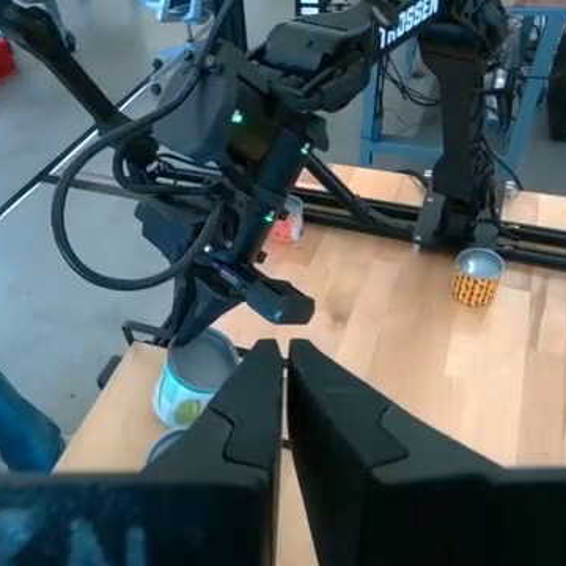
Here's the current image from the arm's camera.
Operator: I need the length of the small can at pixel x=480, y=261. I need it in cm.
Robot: 8.5
